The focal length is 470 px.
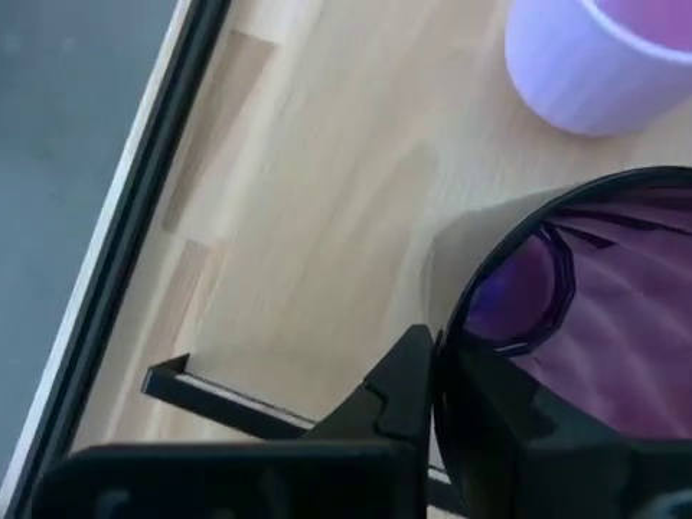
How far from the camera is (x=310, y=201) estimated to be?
0.24 metres

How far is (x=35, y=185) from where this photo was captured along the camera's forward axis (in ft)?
4.42

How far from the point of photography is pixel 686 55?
13.6cm

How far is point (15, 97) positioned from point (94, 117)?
23.4 cm

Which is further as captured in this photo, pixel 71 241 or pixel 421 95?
pixel 71 241

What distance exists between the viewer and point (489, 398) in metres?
0.07

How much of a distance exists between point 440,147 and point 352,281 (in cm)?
8.0

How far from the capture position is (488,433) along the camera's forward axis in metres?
0.07

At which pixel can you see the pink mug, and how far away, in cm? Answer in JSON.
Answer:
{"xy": [620, 58], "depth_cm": 14.9}

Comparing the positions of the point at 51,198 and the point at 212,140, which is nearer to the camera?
the point at 212,140

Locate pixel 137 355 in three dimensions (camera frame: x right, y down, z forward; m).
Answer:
(-0.169, 0.079, 0.400)

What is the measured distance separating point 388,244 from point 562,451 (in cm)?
18.4

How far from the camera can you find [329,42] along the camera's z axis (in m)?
0.24

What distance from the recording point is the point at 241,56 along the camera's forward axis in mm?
406

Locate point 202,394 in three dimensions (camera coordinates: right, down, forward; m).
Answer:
(-0.061, 0.058, 0.205)

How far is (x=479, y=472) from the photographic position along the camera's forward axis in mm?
73

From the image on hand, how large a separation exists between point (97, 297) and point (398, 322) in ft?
0.98

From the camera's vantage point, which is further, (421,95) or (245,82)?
(245,82)
